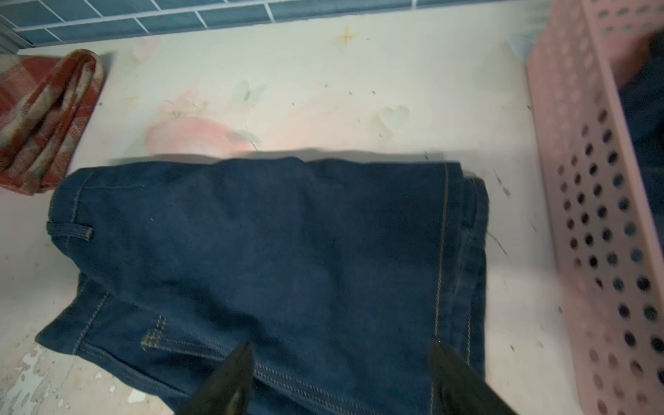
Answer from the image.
[request] How far forward is the denim at pixel (323, 261), measured from the fingertips along where the gripper points? Roughly is fine.
[reply] 12 centimeters.
[request] How far forward is the pink perforated basket at pixel (586, 56), measured from the fingertips along where the gripper points? Roughly is fine.
[reply] 14 centimeters.
[request] In which lateral direction, left or right, does the denim at pixel (323, 261) sit relative to the gripper?
[reply] Left.
